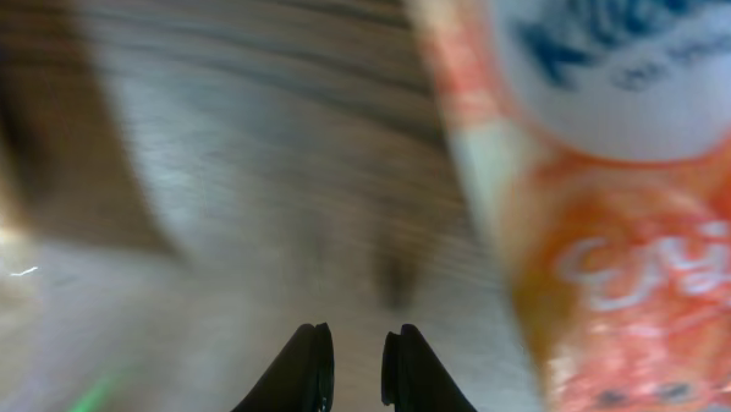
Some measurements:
distance from camera to the orange-and-white packet at <611, 192>? 0.076 m from the camera.
How far off is the orange-and-white packet at <611, 192> from pixel <69, 36>? It's about 0.121 m.
Does pixel <81, 272> fall at a range of less than 0.072 m from the camera? Reply YES or NO. NO
Can you estimate how far pixel <490, 86> is from pixel <81, 272>? Somewhere around 0.147 m.
How far is pixel <723, 335> located from pixel <440, 209>? Around 0.063 m.
Compared with pixel <723, 335>, is pixel <56, 213> closer to the camera? Reply YES or NO. NO
How far does pixel <224, 380> lie from the point of view of this shot? 0.147 m, roughly.
